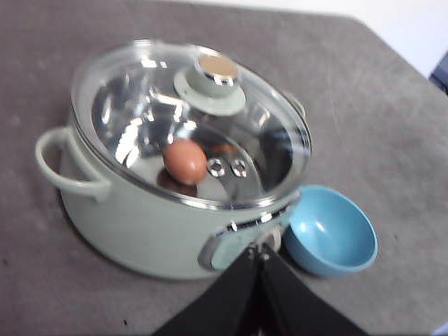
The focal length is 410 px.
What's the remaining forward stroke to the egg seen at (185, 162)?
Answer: 30.3 centimetres
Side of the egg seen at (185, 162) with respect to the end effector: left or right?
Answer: Left
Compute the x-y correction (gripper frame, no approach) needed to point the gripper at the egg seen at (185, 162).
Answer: Left 7.8 centimetres, then down 7.2 centimetres
